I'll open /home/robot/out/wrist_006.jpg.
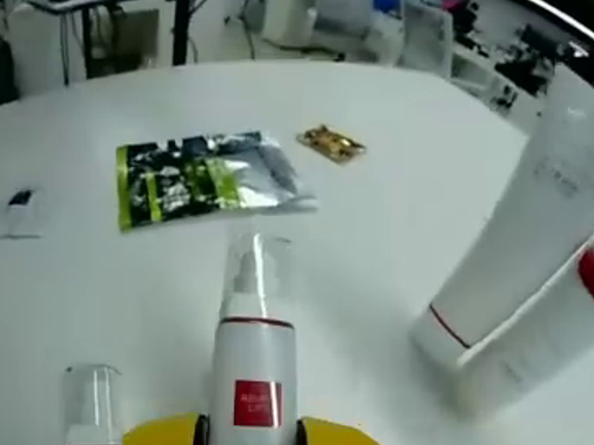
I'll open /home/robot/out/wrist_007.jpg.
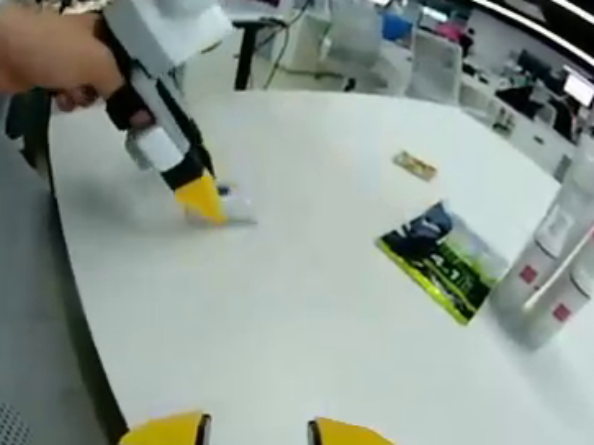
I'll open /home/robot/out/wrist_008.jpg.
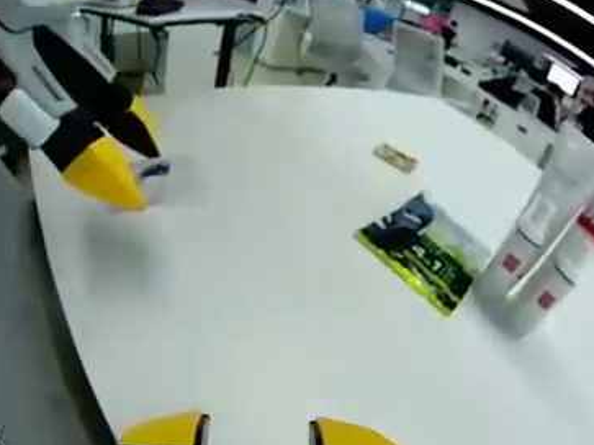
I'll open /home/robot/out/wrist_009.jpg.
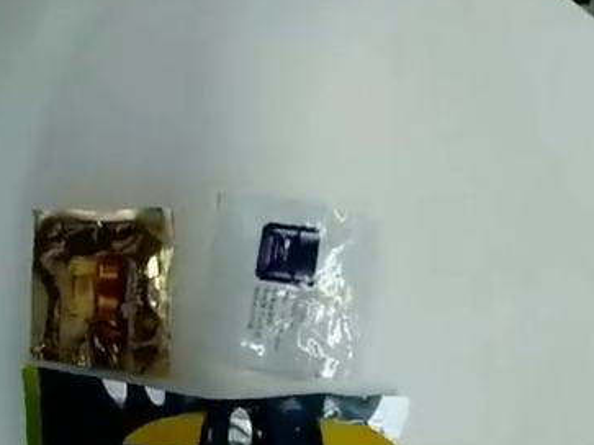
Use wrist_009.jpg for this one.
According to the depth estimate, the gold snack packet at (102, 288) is 12 cm from the camera.
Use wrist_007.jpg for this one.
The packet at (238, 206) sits 29 cm from the camera.
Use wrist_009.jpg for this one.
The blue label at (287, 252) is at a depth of 13 cm.
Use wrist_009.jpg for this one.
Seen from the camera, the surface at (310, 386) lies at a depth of 12 cm.
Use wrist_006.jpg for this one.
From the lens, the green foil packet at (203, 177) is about 28 cm away.
